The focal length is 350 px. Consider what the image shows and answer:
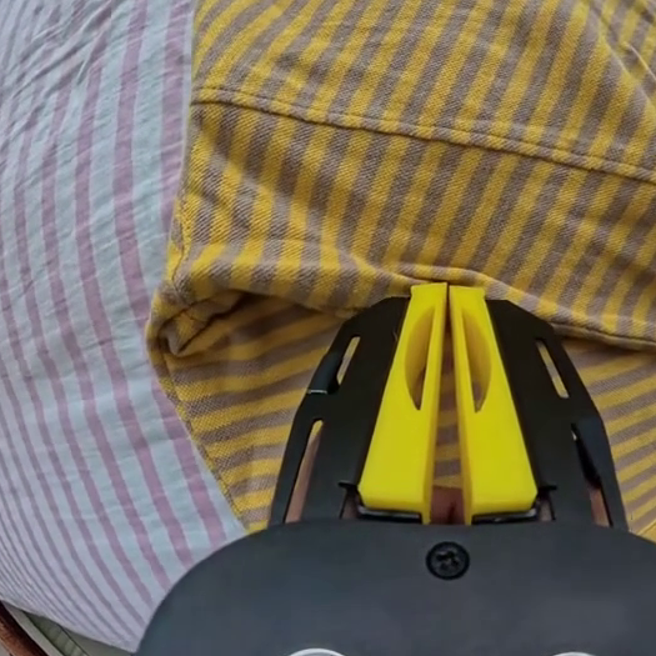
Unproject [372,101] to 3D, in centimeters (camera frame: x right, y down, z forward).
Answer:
(1.7, -11.3, 15.4)

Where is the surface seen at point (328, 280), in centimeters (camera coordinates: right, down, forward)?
(0.0, -2.2, 16.1)

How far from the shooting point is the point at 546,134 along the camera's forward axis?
136 mm

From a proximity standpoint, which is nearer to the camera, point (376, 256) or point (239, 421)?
point (376, 256)

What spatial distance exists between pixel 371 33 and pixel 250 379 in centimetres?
19.7

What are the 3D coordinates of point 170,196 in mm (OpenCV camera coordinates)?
(-97, -73, 195)

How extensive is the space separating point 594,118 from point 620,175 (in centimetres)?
3.5

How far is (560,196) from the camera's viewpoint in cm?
14.2

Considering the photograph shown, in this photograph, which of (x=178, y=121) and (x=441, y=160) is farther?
(x=178, y=121)

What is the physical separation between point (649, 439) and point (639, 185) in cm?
16.2

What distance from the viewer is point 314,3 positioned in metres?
0.151

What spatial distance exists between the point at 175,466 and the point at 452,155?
0.836 ft

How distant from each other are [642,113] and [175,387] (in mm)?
300

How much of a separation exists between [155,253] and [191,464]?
13.3 cm

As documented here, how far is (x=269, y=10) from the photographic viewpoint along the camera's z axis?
155 millimetres

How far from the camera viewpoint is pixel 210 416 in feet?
0.648

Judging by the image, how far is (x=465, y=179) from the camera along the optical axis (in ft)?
0.496

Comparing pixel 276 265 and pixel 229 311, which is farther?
pixel 229 311

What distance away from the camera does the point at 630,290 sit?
0.142 m

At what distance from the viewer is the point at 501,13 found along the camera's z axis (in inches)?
5.06

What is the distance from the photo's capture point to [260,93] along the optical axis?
158 mm
